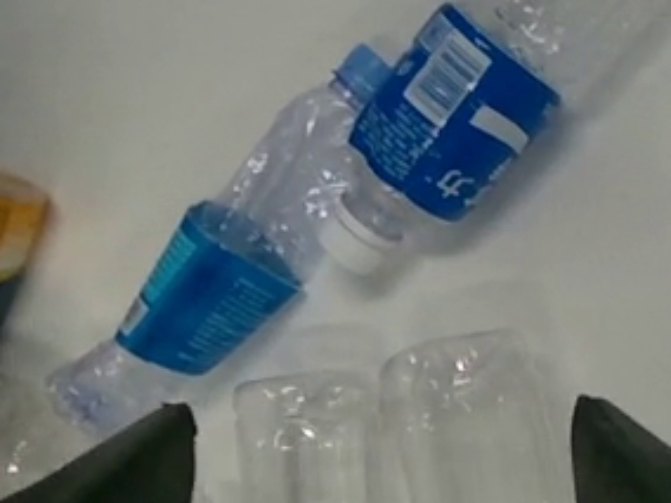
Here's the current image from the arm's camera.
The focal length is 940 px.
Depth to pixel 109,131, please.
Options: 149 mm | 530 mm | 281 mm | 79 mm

530 mm

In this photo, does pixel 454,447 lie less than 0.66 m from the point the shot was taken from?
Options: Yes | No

Yes

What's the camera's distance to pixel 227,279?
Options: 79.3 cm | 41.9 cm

41.9 cm

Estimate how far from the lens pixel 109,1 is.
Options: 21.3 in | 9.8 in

21.3 in

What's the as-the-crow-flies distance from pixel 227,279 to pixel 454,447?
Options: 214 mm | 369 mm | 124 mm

124 mm

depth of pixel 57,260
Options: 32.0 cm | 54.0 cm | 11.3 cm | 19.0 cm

54.0 cm

